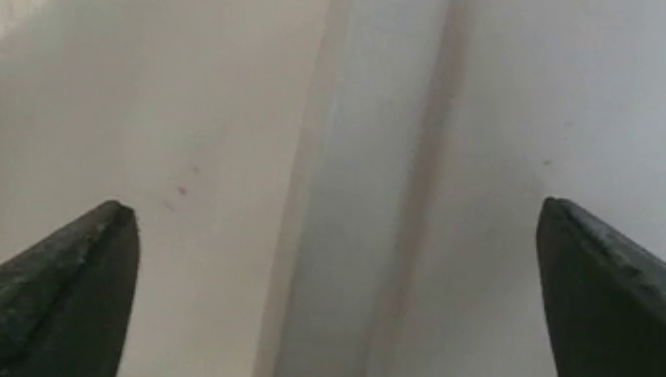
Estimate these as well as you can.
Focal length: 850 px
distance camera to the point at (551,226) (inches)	6
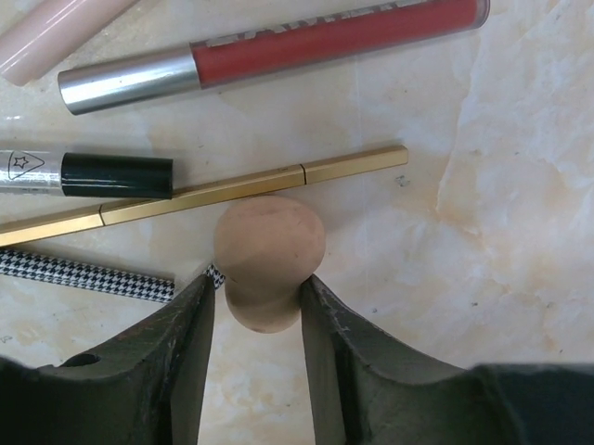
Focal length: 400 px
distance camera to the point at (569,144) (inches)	7
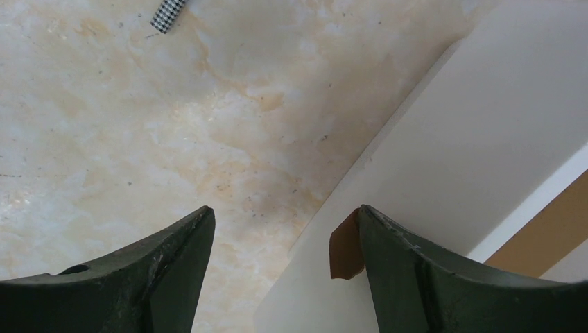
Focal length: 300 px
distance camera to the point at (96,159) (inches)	8
